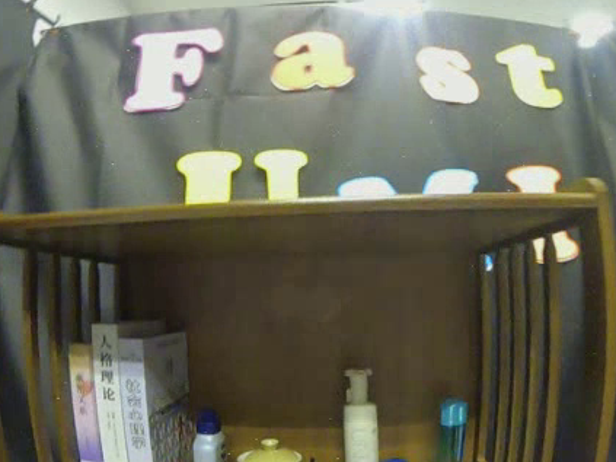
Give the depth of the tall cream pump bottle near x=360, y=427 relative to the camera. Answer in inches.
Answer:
21.1 inches
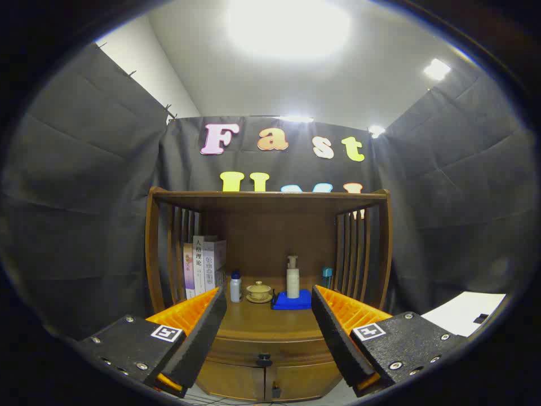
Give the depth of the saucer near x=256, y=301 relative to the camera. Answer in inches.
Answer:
20.1 inches
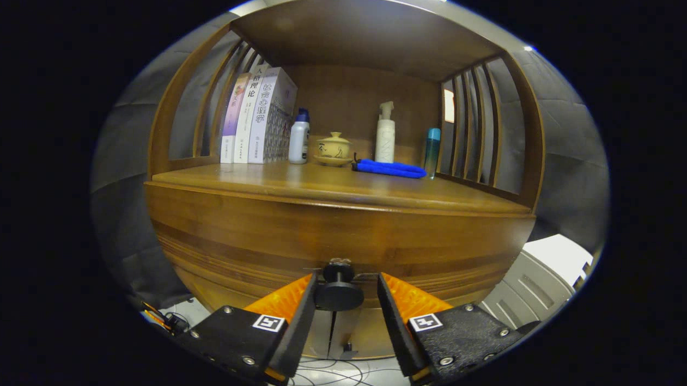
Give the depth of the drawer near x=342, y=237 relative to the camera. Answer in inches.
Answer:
5.5 inches
